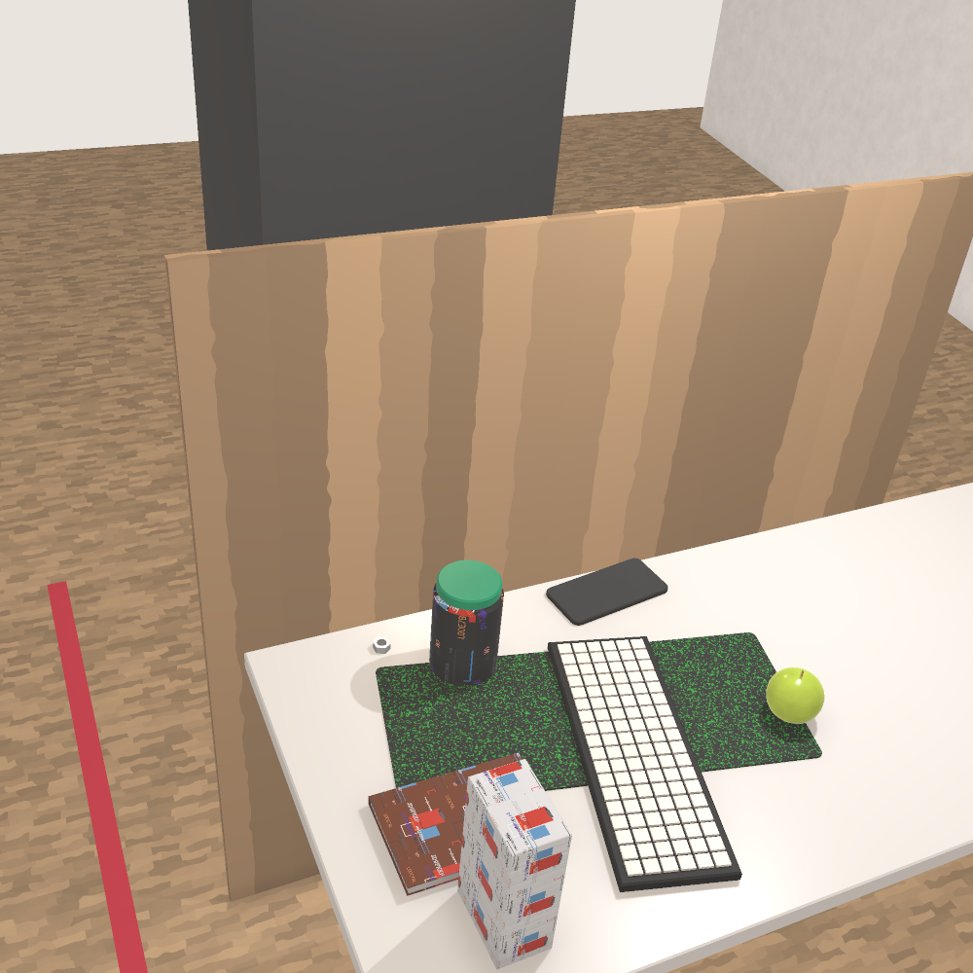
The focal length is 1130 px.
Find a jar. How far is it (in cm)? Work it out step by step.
Position in the image: (466, 623)
Edges: (462, 685), (470, 561)
Span in pixels = √((470 - 462)² + (685 - 561)²) = 124 px
True span ≈ 15.2 cm
Distance from the camera = focal length · true span / span in pixels = 1130 · 15.2 / 124 = 138.5 cm
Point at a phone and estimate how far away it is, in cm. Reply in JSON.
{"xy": [606, 591], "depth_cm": 152.9}
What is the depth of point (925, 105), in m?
4.290
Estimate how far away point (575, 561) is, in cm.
191.0
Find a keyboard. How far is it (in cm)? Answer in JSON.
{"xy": [640, 767], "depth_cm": 127.1}
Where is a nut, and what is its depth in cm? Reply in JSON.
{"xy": [381, 642], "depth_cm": 142.3}
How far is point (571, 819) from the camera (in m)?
1.226
